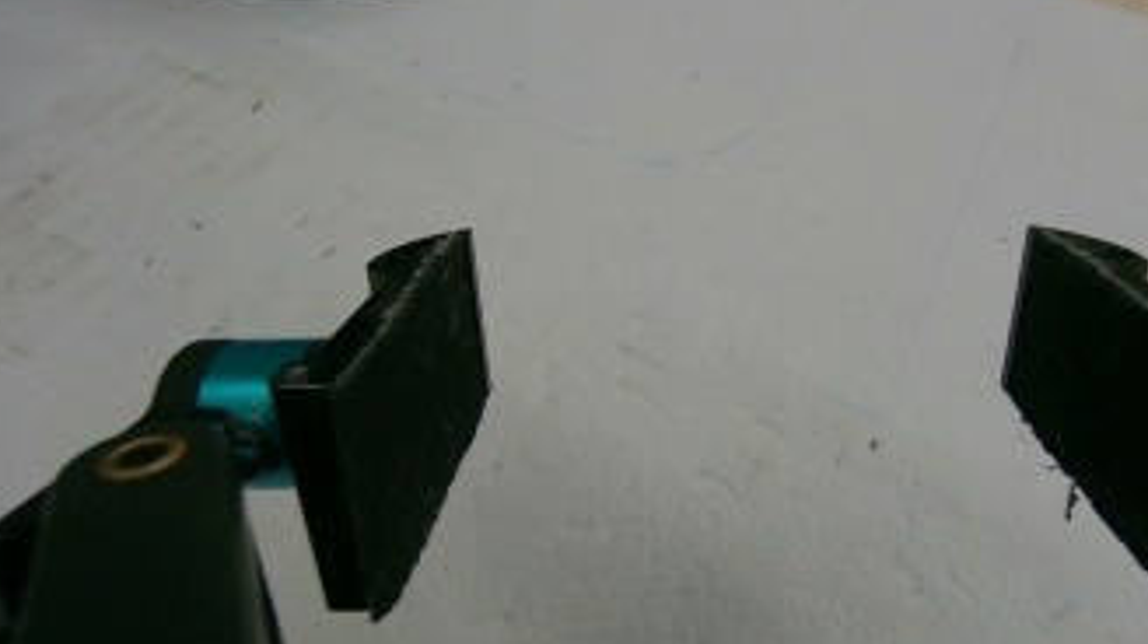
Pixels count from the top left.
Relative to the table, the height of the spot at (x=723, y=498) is 0.0 cm.
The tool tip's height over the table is 6.3 cm.
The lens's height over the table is 15.4 cm.
